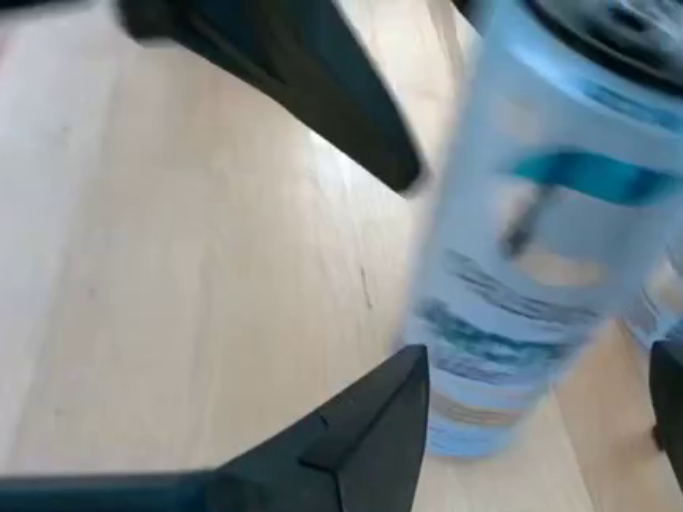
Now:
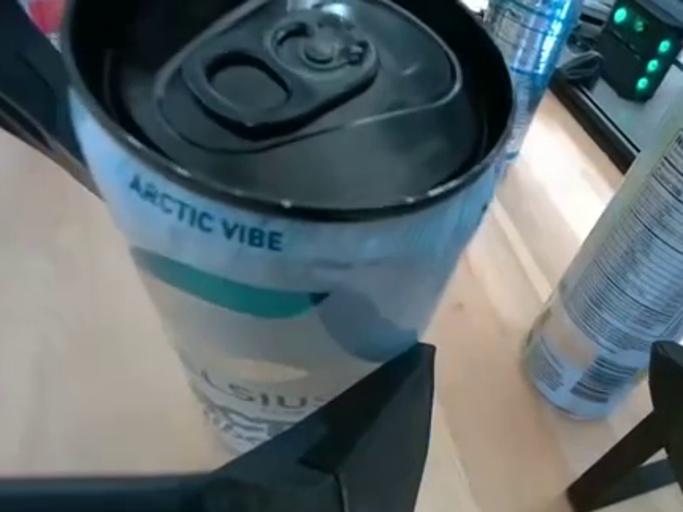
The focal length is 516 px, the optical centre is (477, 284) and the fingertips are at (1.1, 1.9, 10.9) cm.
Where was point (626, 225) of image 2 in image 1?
out of view
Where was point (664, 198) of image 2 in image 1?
out of view
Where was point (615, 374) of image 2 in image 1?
out of view
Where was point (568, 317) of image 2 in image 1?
[670, 264]
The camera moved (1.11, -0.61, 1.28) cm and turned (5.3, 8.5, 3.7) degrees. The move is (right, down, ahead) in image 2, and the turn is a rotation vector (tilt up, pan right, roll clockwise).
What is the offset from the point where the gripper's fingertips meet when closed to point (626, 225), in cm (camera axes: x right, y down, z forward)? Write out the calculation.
Same point in image 1: out of view, so can't triangulate
Depth by eye ≈ 19.3 cm
Right of the camera = (x − centre x) × depth / focal length = (626 − 477) × 19.3 / 516 = 5.6 cm
Down from the camera = (y − centre y) × depth / focal length = (225 − 284) × 19.3 / 516 = -2.2 cm
Offset = (right, down, depth) − fingertips = (5.6, -2.2, 19.3) − (1.1, 1.9, 10.9) = (4.5, -4.1, 8.4) cm
Is that point where the fingertips would close? no
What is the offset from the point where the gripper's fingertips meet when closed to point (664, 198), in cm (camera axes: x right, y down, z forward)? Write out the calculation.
Same point in image 1: out of view, so can't triangulate
Depth by eye ≈ 17.8 cm
Right of the camera = (x − centre x) × depth / focal length = (664 − 477) × 17.8 / 516 = 6.5 cm
Down from the camera = (y − centre y) × depth / focal length = (198 − 284) × 17.8 / 516 = -3.0 cm
Offset = (right, down, depth) − fingertips = (6.5, -3.0, 17.8) − (1.1, 1.9, 10.9) = (5.4, -4.9, 6.9) cm
Is that point where the fingertips would close? no
